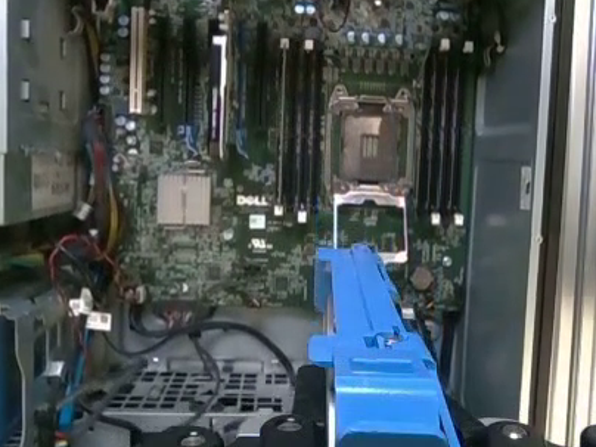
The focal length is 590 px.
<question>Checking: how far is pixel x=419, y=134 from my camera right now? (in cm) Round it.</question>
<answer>51</answer>
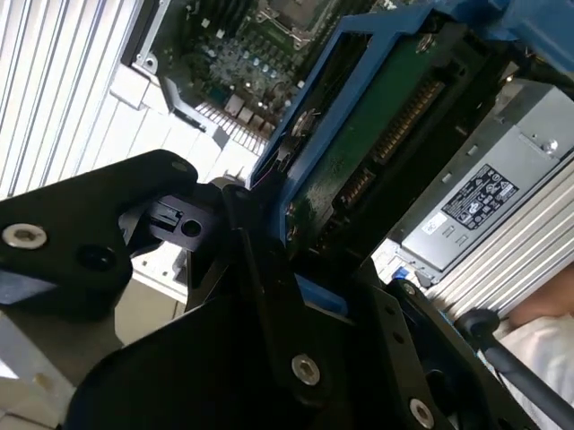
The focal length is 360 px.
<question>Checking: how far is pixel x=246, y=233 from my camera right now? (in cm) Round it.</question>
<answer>10</answer>
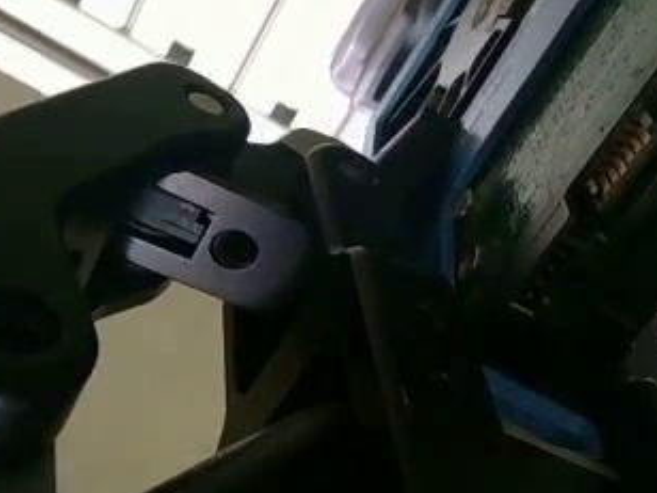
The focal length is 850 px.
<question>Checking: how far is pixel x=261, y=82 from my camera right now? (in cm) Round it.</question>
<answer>31</answer>
